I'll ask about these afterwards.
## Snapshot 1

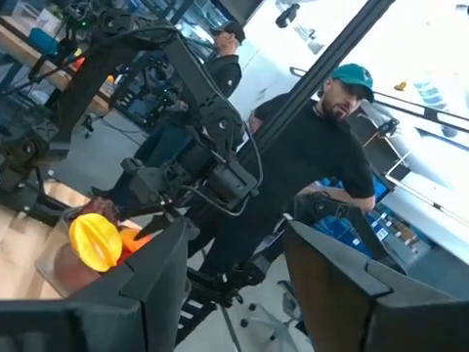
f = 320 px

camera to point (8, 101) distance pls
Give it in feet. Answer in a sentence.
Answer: The depth of point (8, 101) is 8.0 feet.
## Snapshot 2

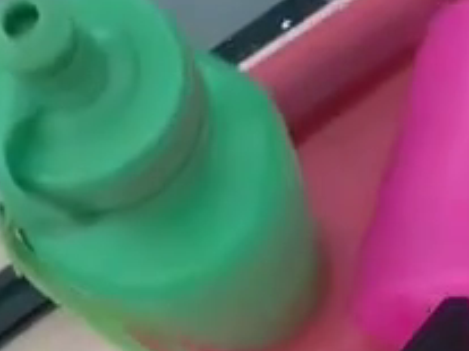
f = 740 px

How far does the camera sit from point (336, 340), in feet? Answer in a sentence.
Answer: The depth at point (336, 340) is 1.0 feet.
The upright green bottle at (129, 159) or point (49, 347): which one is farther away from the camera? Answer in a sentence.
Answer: Of the upright green bottle at (129, 159) and point (49, 347), the one farther from the camera is point (49, 347).
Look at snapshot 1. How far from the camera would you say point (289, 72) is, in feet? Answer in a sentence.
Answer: Point (289, 72) sits 14.9 feet from the camera.
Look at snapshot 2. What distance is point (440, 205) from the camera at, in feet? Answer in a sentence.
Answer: Point (440, 205) appears at a camera distance of 0.8 feet.
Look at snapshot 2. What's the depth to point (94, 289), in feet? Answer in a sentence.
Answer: Point (94, 289) has a depth from the camera of 0.6 feet.
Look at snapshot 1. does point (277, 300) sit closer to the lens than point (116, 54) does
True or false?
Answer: false
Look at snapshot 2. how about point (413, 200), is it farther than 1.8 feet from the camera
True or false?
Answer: false
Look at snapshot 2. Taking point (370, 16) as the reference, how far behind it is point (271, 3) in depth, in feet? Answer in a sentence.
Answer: The distance from the camera to point (271, 3) exceeds that to point (370, 16) by 3.8 feet.
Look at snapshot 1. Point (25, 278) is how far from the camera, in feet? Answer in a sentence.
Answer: In camera coordinates, point (25, 278) has a depth of 1.6 feet.
